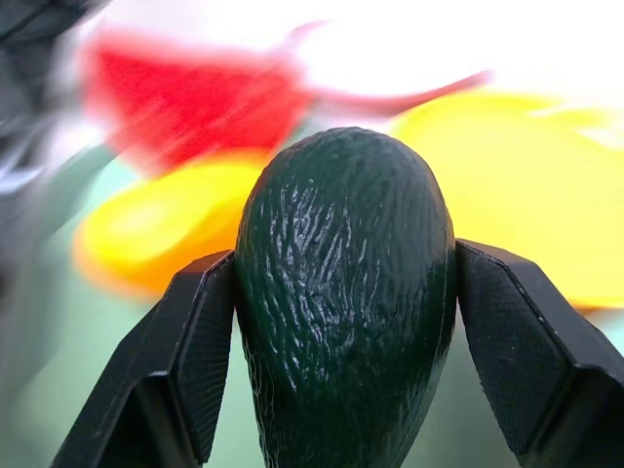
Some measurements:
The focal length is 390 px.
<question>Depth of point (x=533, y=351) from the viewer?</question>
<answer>2.5 inches</answer>
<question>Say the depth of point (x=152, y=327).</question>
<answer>2.6 inches</answer>
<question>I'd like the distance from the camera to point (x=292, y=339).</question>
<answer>2.8 inches</answer>
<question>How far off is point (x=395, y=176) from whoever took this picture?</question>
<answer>3.3 inches</answer>
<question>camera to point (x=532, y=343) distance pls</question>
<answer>2.5 inches</answer>
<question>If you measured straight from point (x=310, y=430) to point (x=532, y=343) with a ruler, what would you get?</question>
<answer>1.6 inches</answer>
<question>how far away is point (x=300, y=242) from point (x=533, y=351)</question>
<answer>1.8 inches</answer>
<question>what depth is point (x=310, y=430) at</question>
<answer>2.8 inches</answer>
